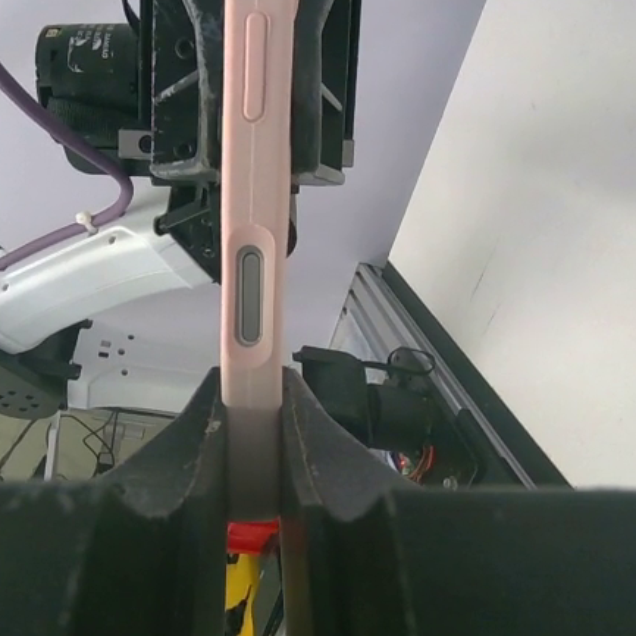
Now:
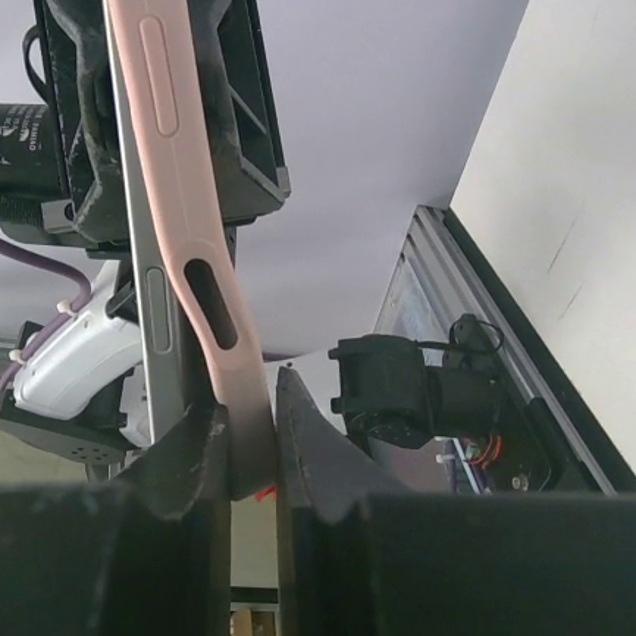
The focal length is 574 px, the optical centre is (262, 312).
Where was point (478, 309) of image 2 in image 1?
[412, 341]
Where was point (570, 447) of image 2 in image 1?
[493, 444]
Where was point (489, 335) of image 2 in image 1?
[422, 362]
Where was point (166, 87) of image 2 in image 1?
moved
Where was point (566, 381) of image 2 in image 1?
[488, 389]
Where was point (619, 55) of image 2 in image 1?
[521, 123]
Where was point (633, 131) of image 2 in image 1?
[534, 178]
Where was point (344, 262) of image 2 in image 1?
[292, 313]
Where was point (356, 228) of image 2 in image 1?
[304, 281]
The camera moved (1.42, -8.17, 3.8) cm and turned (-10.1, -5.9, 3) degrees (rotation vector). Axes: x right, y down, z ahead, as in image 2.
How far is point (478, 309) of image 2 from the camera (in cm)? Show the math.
Match in image 1: (412, 341)
Lens distortion: small
Without the rotation = (412, 341) rotated by (10.1, 5.9, -3) degrees = (477, 229)
Parallax in y = 229 − 309 = -80 px
Pixels from centre = 229 − 312 = -83 px
Depth = (focal length × move down − pixels from centre × move ahead) / parallax = (574 × (-8.17) − (-83) × 3.8) / (-80) = (-4689.58 − (-315.4)) / (-80) = -4374.18 / (-80) = 54.7 cm
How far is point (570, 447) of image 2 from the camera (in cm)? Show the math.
Match in image 1: (493, 444)
Lens distortion: small
Without the rotation = (493, 444) rotated by (10.1, 5.9, -3) degrees = (563, 330)
Parallax in y = 330 − 447 = -117 px
Pixels from centre = 330 − 312 = 18 px
Depth = (focal length × move down − pixels from centre × move ahead) / parallax = (574 × (-8.17) − 18 × 3.8) / (-117) = (-4689.58 − 68.4) / (-117) = -4757.98 / (-117) = 40.7 cm
